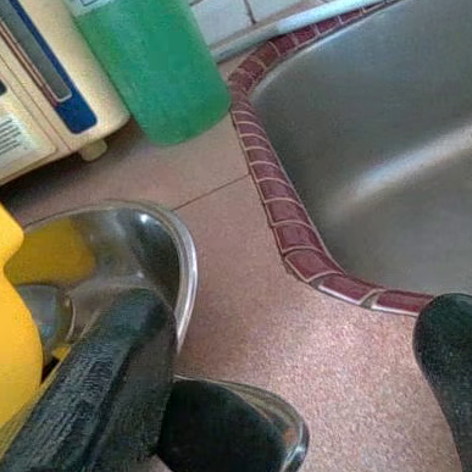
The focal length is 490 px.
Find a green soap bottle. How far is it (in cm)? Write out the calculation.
Location: (145, 38)
Endpoints: (108, 75), (198, 27)
Apparent size = sqrt((198 - 108)^2 + (75 - 27)^2) = 102 px
Actual size: about 5.8 cm
Distance from the camera = focal length * actual size / apparent size = 490 * 5.8 / 102 = 27.9 cm
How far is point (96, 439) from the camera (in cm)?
6.1
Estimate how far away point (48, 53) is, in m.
0.263
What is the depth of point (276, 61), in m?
0.365
